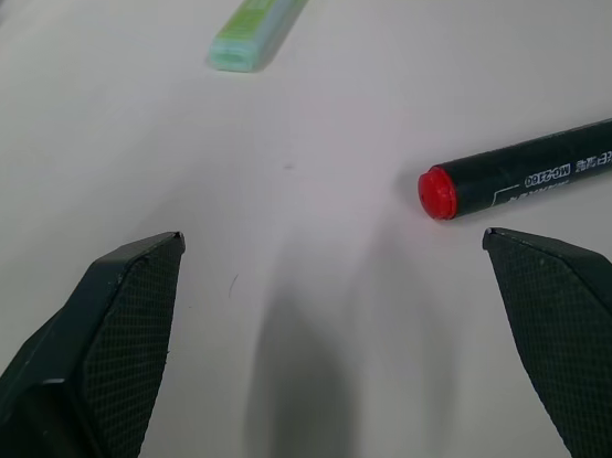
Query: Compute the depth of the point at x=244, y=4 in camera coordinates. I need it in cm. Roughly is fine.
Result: Roughly 22 centimeters.
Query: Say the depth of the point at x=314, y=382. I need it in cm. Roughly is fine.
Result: Roughly 12 centimeters.
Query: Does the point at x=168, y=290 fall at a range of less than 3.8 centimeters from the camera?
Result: No.
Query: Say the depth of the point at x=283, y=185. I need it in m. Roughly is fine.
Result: Roughly 0.16 meters.
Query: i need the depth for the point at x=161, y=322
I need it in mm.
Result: Roughly 83 millimeters.
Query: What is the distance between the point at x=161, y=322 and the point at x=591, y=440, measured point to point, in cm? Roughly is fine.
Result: Roughly 7 centimeters.
